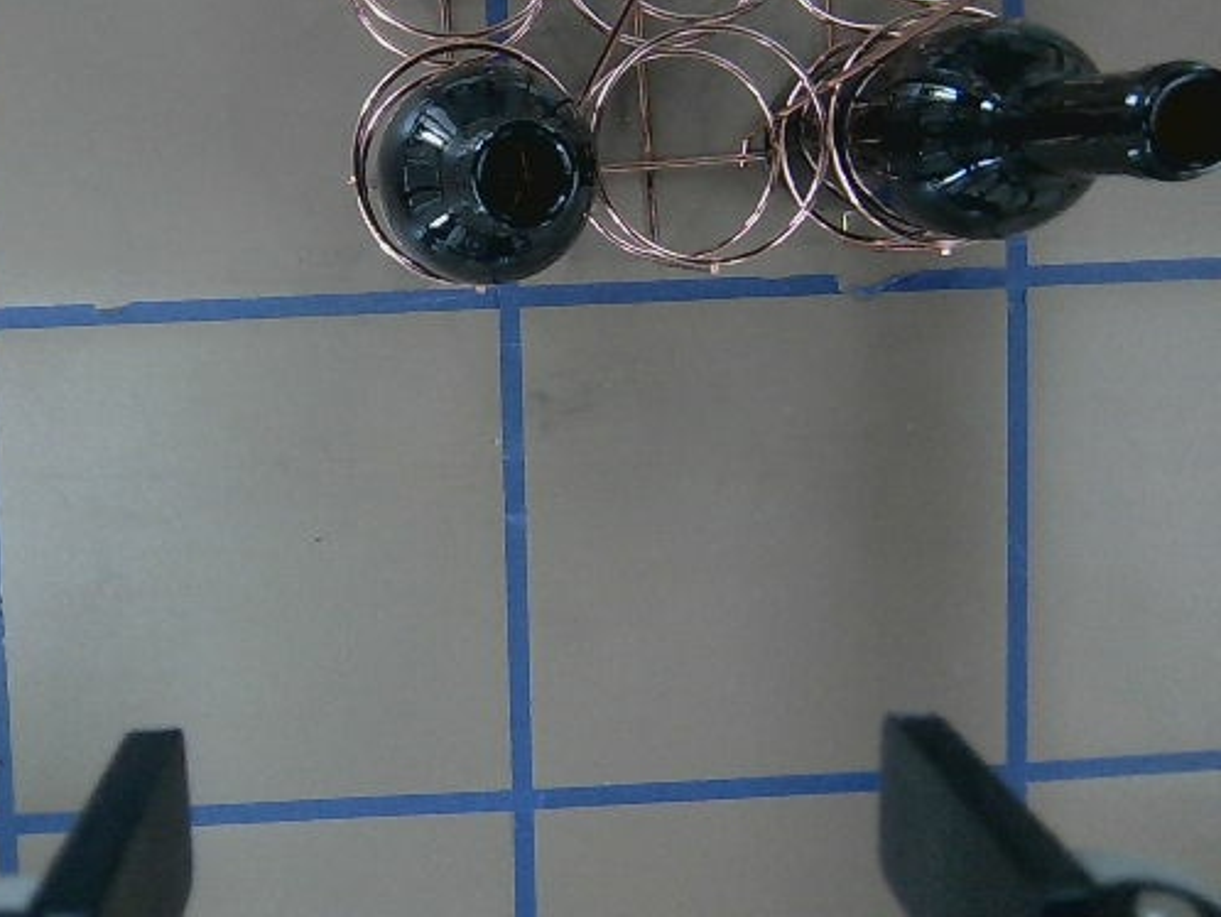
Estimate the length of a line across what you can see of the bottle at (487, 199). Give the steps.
Physical span ≈ 7.3 cm
Endpoints: (478, 58), (493, 284)
Span in pixels = √((493 − 478)² + (284 − 58)²) = 226 px
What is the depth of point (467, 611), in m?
0.533
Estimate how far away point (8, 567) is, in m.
0.526
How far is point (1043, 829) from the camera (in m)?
0.116
